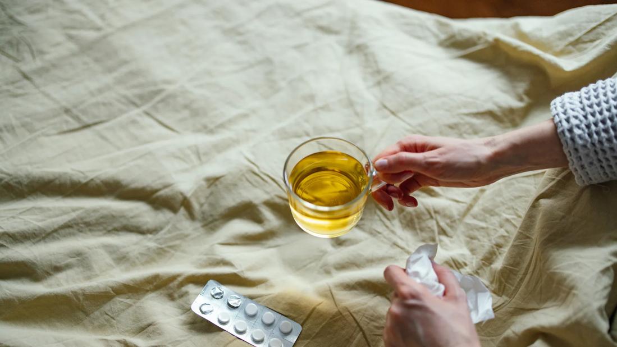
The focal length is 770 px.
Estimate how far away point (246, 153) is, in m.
0.800
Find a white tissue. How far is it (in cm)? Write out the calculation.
Location: (437, 288)
Opposite edges: (409, 255), (494, 314)
Span in the image = sqrt((494 - 409)**2 + (314 - 255)**2) = 103 px
Physical span ~ 8.9 cm
Depth = focal length * physical span / span in the image = 770 * 8.9 / 103 = 66.5 cm
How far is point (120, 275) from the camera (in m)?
0.724
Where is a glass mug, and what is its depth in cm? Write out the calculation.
Location: (328, 185)
Opposite edges: (324, 237), (330, 137)
Span in the image = sqrt((330 - 324)**2 + (237 - 137)**2) = 100 px
Physical span ~ 9.6 cm
Depth = focal length * physical span / span in the image = 770 * 9.6 / 100 = 73.9 cm
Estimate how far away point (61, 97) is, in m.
0.815
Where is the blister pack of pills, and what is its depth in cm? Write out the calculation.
Location: (245, 316)
Opposite edges: (197, 297), (297, 339)
Span in the image = sqrt((297 - 197)**2 + (339 - 297)**2) = 108 px
Physical span ~ 10.0 cm
Depth = focal length * physical span / span in the image = 770 * 10.0 / 108 = 71.3 cm
